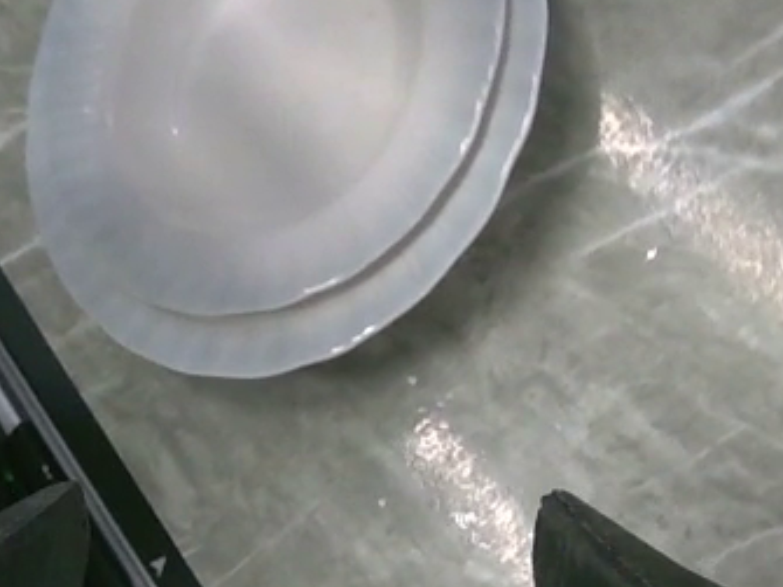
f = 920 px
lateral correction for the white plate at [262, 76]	left
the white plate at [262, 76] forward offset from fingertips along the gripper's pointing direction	0.231 m
